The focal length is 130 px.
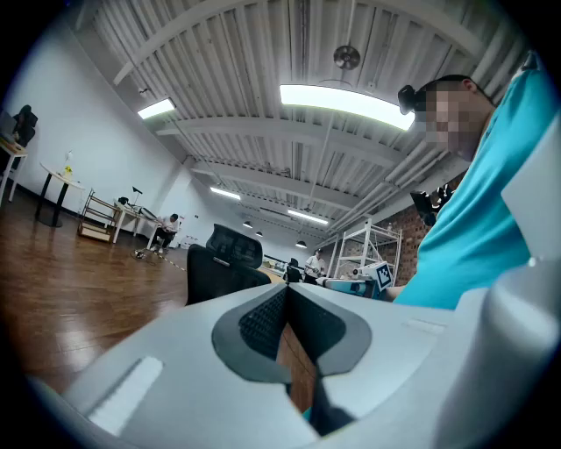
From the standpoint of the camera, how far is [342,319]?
0.061 metres
